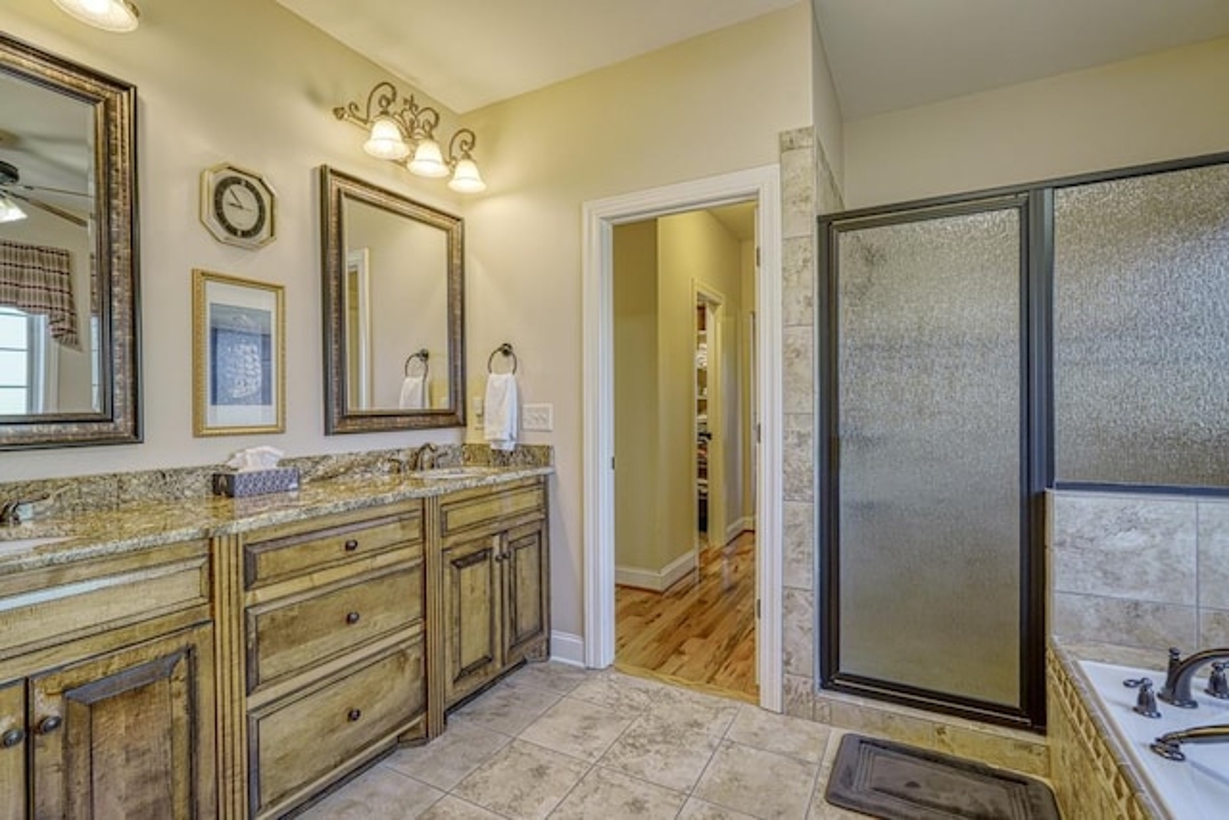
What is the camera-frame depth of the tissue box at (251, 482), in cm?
195.2
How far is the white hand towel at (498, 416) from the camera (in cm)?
278.7
